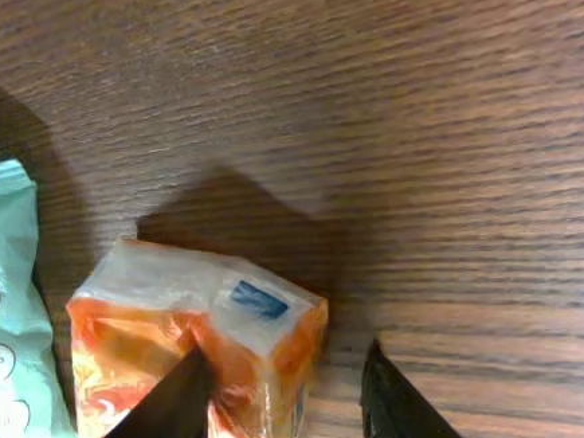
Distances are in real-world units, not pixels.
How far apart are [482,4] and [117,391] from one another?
0.319 ft

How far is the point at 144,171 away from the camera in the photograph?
0.309 feet

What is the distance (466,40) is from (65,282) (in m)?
0.115

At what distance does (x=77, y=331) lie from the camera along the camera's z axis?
9.1 cm

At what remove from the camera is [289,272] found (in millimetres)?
92

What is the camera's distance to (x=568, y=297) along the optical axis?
0.075 meters

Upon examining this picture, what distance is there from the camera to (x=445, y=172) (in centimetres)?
7.3

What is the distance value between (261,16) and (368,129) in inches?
1.02

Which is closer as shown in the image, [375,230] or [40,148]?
[375,230]

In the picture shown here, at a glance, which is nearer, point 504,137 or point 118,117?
point 504,137

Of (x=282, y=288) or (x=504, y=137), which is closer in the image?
(x=504, y=137)

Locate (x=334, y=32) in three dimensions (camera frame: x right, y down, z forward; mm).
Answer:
(7, -30, 69)

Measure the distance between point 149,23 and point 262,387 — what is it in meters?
0.070

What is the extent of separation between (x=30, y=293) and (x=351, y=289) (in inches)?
3.34

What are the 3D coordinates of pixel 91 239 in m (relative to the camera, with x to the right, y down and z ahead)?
(-0.051, 0.005, 0.109)

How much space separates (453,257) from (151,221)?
0.065 m

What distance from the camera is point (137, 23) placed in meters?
0.080

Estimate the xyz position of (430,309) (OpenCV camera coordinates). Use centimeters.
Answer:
(2.7, 1.8, 8.5)

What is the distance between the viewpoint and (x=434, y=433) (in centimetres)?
6.2

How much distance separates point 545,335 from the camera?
3.11 inches

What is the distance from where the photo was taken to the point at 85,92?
3.56 inches
